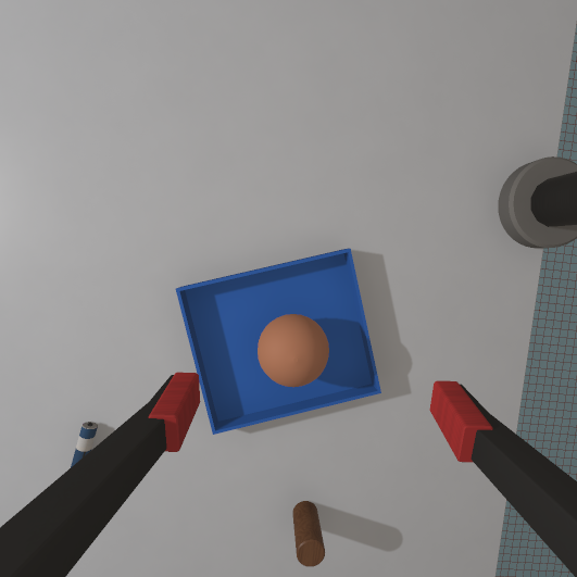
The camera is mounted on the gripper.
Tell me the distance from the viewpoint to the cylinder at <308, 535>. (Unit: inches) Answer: I'd estimate 13.8 in.
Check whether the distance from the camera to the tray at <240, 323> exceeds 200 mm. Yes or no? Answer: Yes.
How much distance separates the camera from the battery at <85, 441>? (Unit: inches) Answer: It's 14.4 in away.
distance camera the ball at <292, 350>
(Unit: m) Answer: Estimated at 0.313 m.
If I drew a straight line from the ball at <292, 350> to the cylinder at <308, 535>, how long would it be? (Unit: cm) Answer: Straight line: 18.3 cm.
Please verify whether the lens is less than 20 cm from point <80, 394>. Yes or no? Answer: No.
